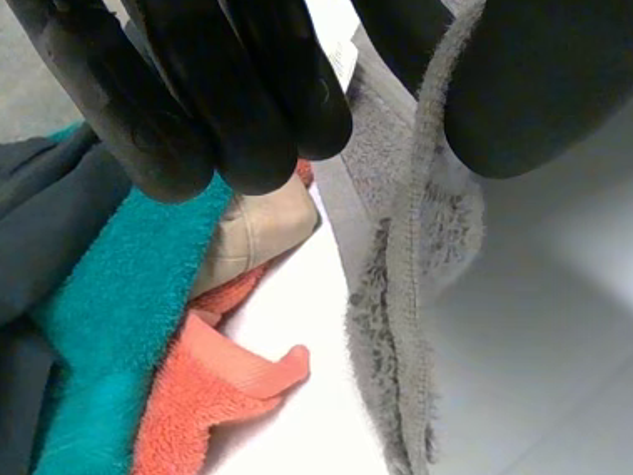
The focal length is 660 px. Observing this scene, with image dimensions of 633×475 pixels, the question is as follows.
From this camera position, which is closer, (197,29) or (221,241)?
(197,29)

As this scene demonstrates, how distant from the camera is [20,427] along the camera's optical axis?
29.3 centimetres

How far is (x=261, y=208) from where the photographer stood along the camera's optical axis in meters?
0.331

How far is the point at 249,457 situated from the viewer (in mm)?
275

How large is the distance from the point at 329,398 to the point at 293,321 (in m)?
0.052

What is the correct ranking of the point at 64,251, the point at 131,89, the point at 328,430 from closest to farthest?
the point at 131,89 → the point at 328,430 → the point at 64,251

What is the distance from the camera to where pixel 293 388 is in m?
0.282

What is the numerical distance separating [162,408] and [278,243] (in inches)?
3.87

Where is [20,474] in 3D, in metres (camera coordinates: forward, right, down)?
(0.292, -0.129, 0.103)

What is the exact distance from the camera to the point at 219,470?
28.1 centimetres

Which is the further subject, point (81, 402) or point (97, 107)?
point (81, 402)

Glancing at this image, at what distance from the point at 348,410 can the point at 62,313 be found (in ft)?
0.468

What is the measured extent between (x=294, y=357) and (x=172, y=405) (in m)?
0.054

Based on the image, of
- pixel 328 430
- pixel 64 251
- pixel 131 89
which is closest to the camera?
pixel 131 89

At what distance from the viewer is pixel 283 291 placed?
12.93 inches

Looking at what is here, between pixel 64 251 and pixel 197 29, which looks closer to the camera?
pixel 197 29

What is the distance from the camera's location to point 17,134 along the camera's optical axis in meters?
0.628

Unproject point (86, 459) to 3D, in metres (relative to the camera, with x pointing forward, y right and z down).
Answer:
(0.282, -0.097, 0.093)

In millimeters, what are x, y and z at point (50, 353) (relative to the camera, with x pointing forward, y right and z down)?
(301, -120, 52)

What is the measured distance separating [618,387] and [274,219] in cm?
18.8

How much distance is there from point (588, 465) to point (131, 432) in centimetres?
18.2

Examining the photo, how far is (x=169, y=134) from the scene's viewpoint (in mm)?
116

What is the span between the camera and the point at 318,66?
129 mm
